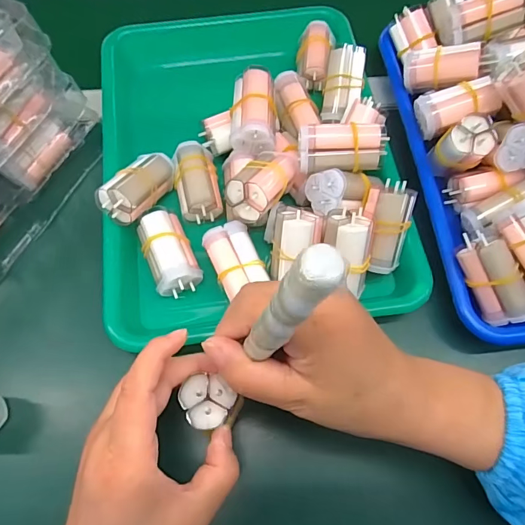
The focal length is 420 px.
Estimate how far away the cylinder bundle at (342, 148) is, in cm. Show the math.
Edge pixels: (298, 145), (387, 140)
Real size ≈ 6.9 cm
Size in the image = sqrt((387 - 298)^2 + (145 - 140)^2) = 89 px
Distance = focal length * real size / size in the image = 420 * 6.9 / 89 = 32.6 cm
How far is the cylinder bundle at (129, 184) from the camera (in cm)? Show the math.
Edge pixels: (105, 213), (170, 158)
Real size ≈ 7.0 cm
Size in the image = sqrt((170 - 105)^2 + (213 - 158)^2) = 85 px
Distance = focal length * real size / size in the image = 420 * 7.0 / 85 = 34.6 cm
